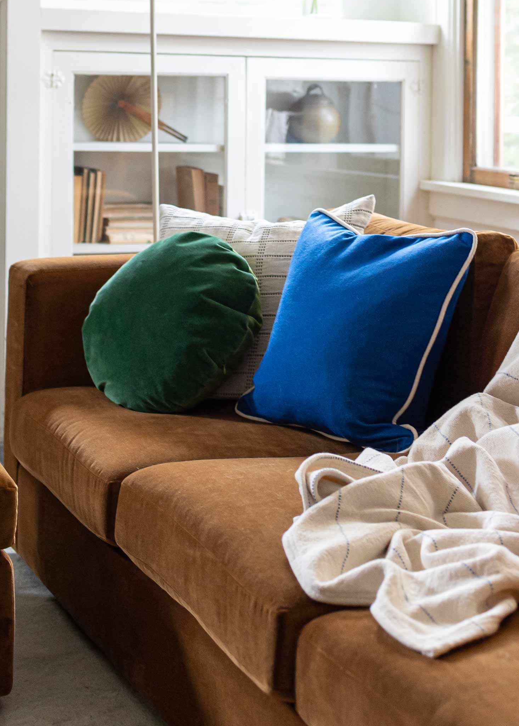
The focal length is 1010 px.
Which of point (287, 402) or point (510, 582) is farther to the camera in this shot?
point (287, 402)

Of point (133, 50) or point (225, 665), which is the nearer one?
point (225, 665)

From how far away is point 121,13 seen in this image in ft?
10.7

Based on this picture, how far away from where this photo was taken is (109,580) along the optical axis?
1845mm

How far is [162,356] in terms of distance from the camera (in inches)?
78.2

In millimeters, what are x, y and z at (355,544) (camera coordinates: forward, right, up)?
(1222, 115, -216)

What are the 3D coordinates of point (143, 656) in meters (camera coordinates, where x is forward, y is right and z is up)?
(1.73, -0.20, -0.50)

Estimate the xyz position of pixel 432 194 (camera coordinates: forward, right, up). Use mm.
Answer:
(3737, 639, 621)

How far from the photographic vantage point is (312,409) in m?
1.87

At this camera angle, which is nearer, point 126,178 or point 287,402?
point 287,402

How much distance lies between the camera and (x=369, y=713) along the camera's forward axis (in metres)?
1.04

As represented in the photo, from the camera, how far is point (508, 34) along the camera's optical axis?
3.46 meters

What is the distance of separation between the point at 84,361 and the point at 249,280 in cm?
48

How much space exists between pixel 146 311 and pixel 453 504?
880mm

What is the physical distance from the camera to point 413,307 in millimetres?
1784

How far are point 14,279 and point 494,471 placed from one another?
1290 mm

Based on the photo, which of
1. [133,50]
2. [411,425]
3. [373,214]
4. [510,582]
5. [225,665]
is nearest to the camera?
[510,582]

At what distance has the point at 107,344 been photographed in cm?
208

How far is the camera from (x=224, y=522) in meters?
1.40

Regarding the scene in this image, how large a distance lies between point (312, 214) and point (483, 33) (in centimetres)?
182

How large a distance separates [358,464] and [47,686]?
0.76 metres

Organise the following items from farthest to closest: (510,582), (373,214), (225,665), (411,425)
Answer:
(373,214), (411,425), (225,665), (510,582)

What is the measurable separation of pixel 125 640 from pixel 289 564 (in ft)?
2.08
